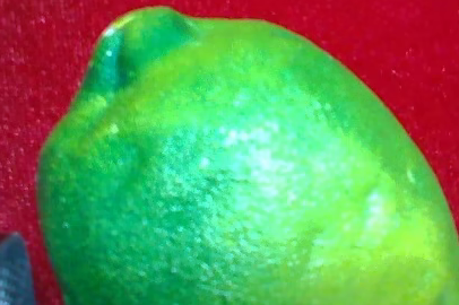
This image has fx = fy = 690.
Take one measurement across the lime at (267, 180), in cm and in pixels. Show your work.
Real span ≈ 6.1 cm
Endpoints: (37, 180), (438, 180)
Span in the image = 438 - 37 = 401 px
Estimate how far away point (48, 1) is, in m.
0.14
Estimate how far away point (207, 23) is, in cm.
11.1
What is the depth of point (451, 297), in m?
0.11
